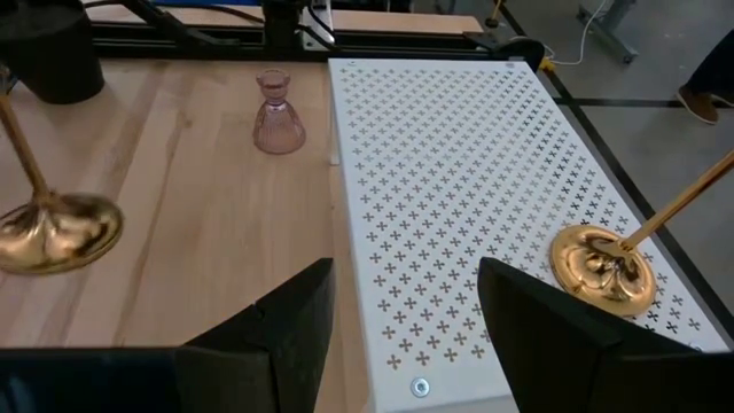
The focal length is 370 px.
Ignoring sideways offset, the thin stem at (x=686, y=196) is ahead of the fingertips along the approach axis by 8.2 cm.
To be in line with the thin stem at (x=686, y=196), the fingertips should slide 15.1 cm to the right.
